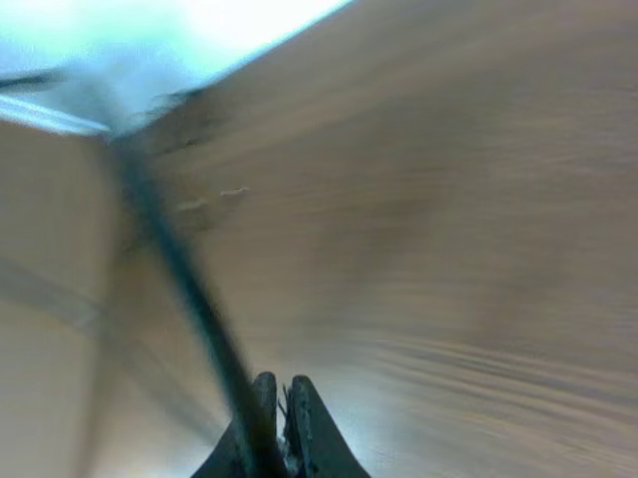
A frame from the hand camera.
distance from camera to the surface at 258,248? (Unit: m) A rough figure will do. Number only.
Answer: 0.56
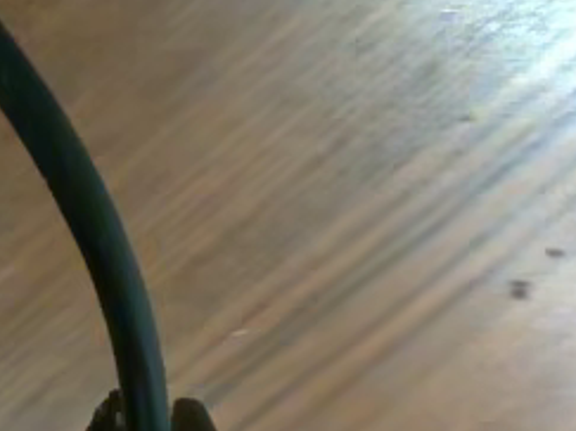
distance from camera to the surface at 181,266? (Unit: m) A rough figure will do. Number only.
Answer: 0.12
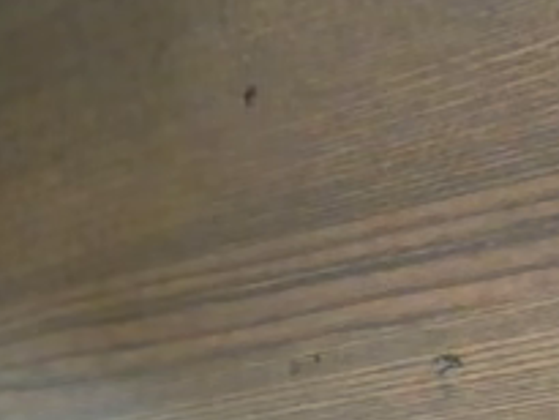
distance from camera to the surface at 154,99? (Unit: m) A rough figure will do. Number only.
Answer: 0.31
